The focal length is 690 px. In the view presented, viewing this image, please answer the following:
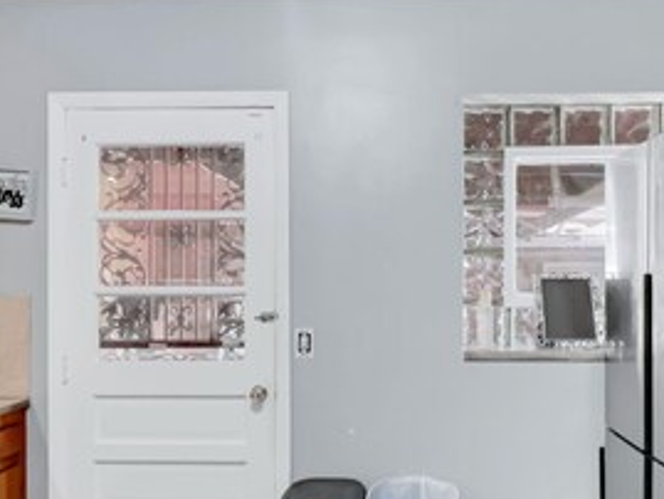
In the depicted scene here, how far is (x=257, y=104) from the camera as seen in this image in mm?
2798

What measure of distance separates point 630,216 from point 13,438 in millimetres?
2420

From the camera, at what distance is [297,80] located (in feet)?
9.16

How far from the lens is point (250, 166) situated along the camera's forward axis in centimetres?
279

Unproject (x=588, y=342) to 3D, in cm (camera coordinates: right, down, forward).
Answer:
(101, 36, 259)

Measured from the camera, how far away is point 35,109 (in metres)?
2.90

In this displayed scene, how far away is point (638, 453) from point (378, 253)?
118cm

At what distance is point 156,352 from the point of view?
2801 millimetres

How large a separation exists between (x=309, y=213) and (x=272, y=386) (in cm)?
69

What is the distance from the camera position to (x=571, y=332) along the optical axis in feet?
8.45

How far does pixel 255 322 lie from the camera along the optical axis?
2.75 meters

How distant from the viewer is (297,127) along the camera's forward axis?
2780 millimetres

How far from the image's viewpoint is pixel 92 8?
9.52 ft

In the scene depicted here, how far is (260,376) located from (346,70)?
1248 mm

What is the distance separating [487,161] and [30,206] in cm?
182

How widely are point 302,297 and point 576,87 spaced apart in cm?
135

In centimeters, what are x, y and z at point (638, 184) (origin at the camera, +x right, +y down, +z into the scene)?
(101, -21, 219)

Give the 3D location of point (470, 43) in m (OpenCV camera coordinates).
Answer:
(0.55, -0.80, 2.72)
